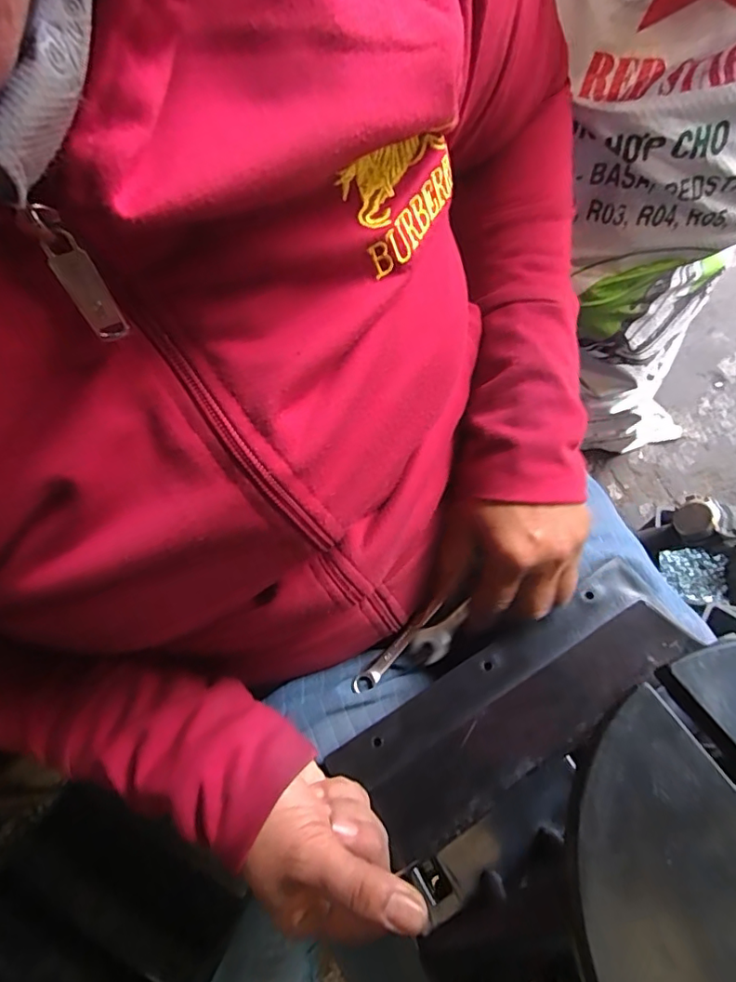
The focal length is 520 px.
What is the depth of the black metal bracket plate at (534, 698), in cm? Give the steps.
Endpoints: (374, 810), (658, 609)
Actual size ≈ 22.0 cm
Apparent size = sqrt((658 - 374)^2 + (810 - 609)^2) = 348 px
Distance from the camera = focal length * actual size / apparent size = 520 * 22.0 / 348 = 32.9 cm
